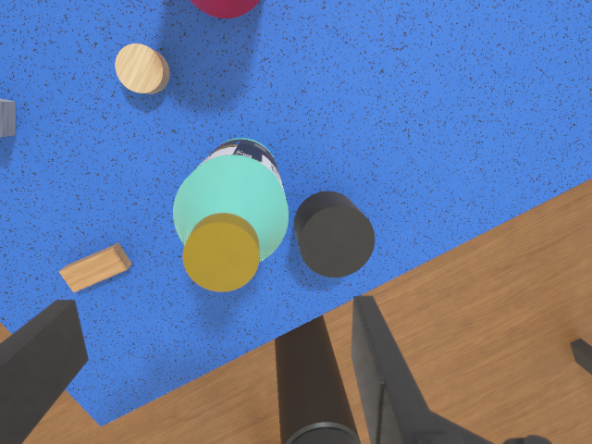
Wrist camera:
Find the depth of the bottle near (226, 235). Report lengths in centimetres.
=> 14.2 cm
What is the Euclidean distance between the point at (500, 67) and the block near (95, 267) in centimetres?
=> 38.9 cm
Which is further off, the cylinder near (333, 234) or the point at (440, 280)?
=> the point at (440, 280)
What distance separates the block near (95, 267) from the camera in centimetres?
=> 31.6 cm
